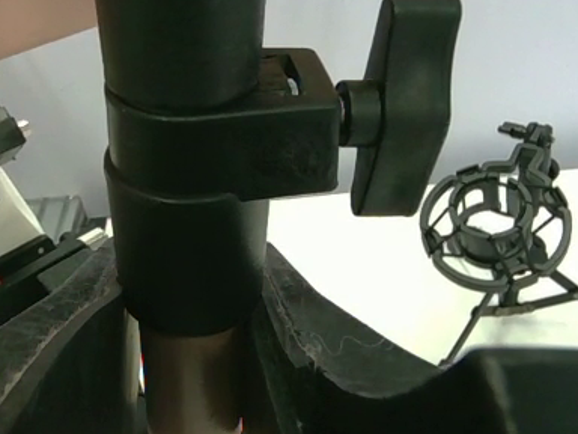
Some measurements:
Do you think the spot at pixel (x=491, y=64) or the spot at pixel (x=169, y=89) is closer to the camera? Reply in plain English.
Between the spot at pixel (x=491, y=64) and the spot at pixel (x=169, y=89), the one closer to the camera is the spot at pixel (x=169, y=89).
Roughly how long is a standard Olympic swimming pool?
50 metres
Could you estimate how far the spot at pixel (x=259, y=249) is from the camera, in m? Reply in plain English.
The picture puts the spot at pixel (x=259, y=249) at a depth of 0.104 meters.
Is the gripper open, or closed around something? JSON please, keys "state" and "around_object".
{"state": "closed around something", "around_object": true}
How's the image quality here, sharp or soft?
It's a bit soft and low-res, with the white surface in the background looking very bright.
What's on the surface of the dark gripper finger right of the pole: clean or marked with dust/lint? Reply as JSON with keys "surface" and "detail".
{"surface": "marked", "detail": "dusty scuffs and a thin pale hair or fibre"}
